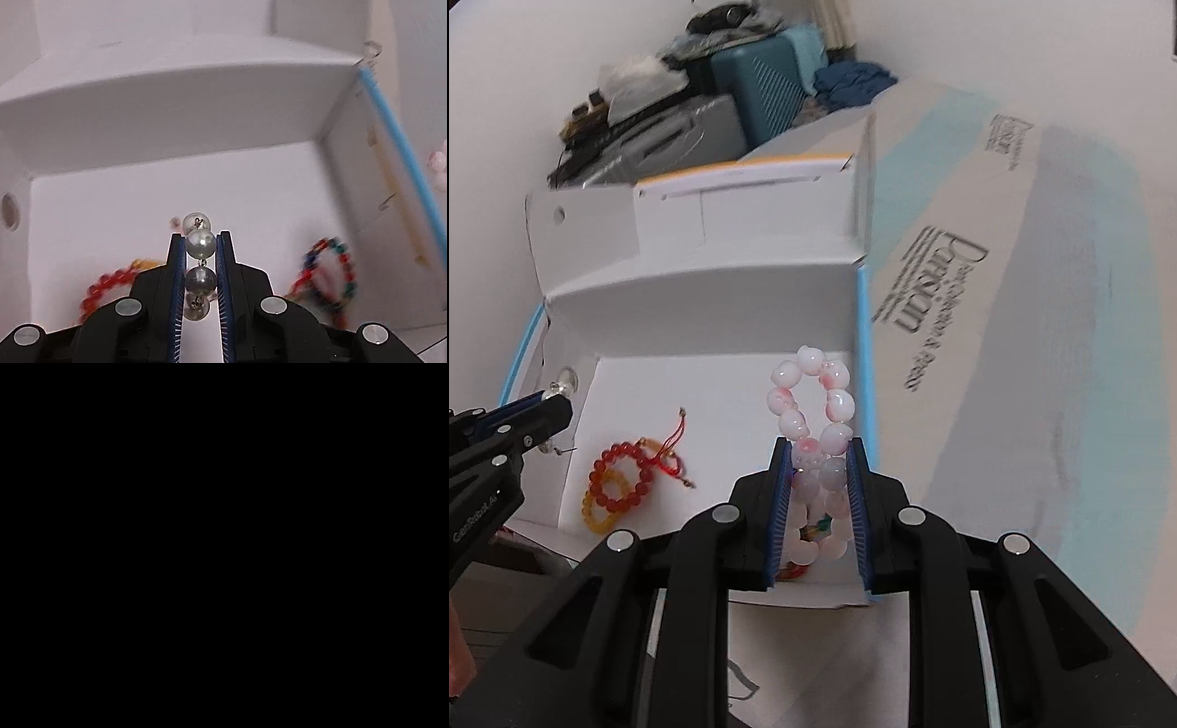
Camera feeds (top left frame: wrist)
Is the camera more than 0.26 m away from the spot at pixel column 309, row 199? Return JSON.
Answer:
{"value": true}
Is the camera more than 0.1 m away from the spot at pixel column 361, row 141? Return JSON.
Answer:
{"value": true}
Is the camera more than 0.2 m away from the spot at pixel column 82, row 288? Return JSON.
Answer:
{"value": true}
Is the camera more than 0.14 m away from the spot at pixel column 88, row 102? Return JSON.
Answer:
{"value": true}
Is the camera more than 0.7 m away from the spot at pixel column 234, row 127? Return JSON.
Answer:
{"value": false}
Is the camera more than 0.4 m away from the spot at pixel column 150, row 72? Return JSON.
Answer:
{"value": false}
